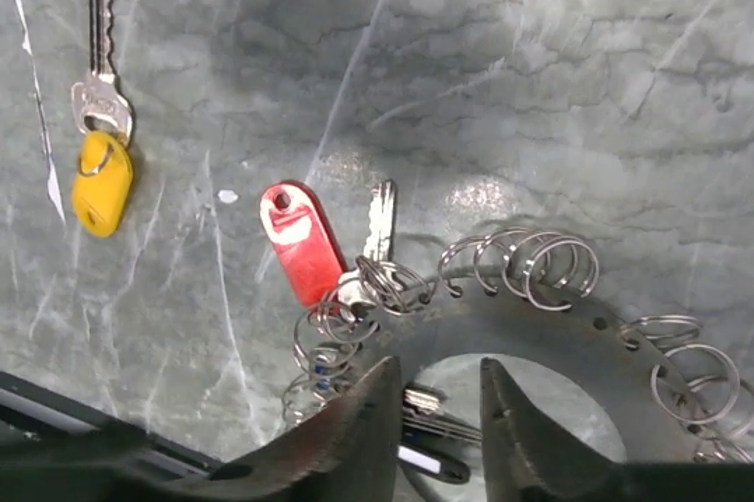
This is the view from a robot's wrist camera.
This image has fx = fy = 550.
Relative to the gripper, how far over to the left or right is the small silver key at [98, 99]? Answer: left 125 millimetres
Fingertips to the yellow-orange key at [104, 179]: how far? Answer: approx. 153 millimetres
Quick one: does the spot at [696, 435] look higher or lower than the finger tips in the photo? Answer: lower
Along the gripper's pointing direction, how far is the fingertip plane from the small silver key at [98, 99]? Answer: approx. 100 millimetres
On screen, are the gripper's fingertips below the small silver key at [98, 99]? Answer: yes
